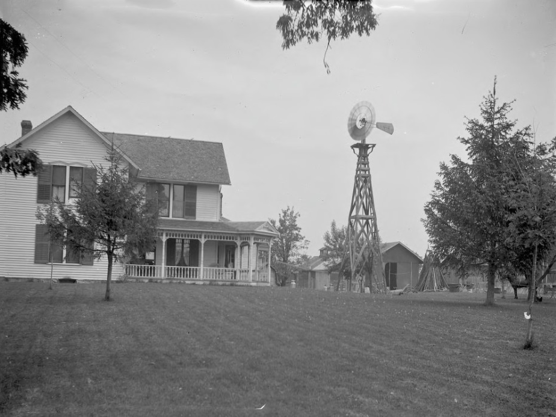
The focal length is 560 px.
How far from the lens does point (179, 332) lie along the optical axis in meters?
10.2

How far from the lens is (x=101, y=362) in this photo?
8.11m

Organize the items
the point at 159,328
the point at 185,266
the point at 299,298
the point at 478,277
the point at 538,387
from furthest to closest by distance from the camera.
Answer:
the point at 478,277, the point at 185,266, the point at 299,298, the point at 159,328, the point at 538,387

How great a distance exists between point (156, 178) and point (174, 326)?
1469cm

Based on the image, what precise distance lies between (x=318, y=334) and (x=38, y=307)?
6.68 m

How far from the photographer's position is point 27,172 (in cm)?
759

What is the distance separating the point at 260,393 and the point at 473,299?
16.2 m

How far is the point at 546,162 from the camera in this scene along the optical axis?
1226cm

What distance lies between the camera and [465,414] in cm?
625

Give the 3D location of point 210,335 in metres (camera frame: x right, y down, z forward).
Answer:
(-1.19, 2.24, 9.94)

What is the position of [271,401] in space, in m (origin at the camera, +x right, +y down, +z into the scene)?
(-0.07, 2.21, 6.46)

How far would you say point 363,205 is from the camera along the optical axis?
26647 millimetres

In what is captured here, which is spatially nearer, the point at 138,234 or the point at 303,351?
the point at 303,351

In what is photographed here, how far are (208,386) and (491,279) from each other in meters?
13.2

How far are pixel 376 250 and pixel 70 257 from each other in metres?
13.8

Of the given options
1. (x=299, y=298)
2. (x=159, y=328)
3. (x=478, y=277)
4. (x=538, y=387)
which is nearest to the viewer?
(x=538, y=387)

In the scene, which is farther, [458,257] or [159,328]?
[458,257]

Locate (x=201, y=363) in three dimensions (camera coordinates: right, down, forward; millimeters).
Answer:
(-1100, 2216, 8061)

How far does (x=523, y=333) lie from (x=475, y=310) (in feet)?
13.8

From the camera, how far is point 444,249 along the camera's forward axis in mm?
18087

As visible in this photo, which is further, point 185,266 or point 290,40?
point 185,266

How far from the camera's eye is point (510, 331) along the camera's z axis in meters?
11.0

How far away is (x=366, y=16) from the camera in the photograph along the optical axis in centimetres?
704
